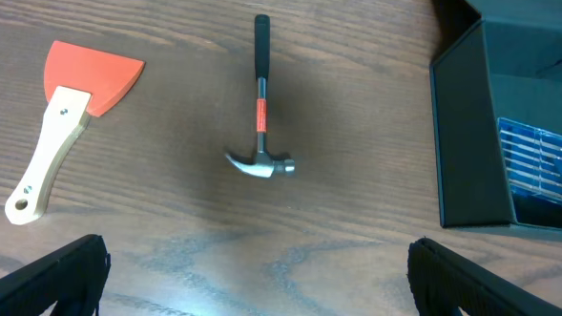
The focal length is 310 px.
Question: If the image were rotated by 180 degrees, would the hammer handle seen at (261, 19) lie to the right or left of the orange scraper seen at (90, 75)?
Answer: Left

Question: Which edge should a side-to-side scan start from, left or right, if the orange scraper seen at (90, 75) is meant to come ahead of the hammer handle seen at (261, 19)?
Answer: Left

